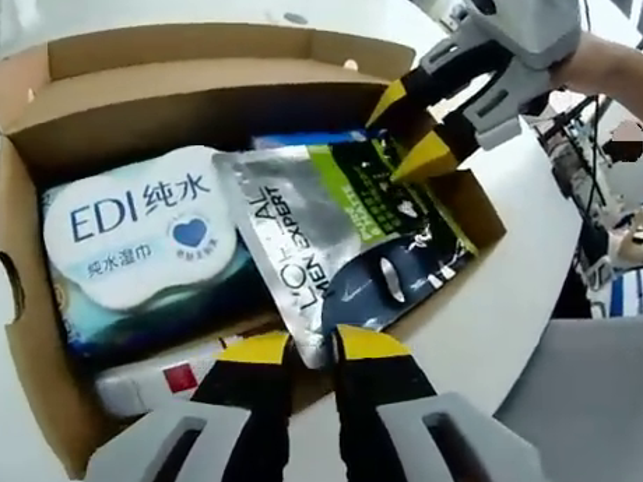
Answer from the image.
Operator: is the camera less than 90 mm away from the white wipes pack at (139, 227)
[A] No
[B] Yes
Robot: [A]
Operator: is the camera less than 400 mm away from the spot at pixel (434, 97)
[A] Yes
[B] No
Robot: [A]
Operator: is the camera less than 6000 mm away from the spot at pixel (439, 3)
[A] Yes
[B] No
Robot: [A]
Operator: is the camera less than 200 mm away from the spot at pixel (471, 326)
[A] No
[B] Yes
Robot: [A]
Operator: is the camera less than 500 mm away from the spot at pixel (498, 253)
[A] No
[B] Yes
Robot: [B]
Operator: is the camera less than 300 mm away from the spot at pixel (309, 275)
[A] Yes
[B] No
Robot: [A]
